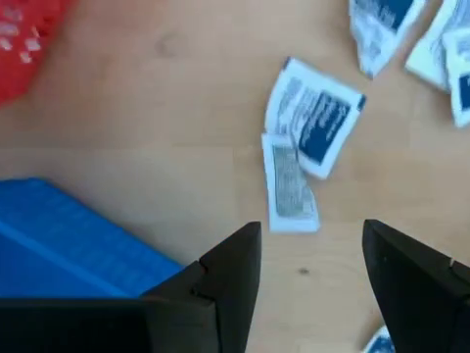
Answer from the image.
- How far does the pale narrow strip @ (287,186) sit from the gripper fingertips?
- 7.1 centimetres
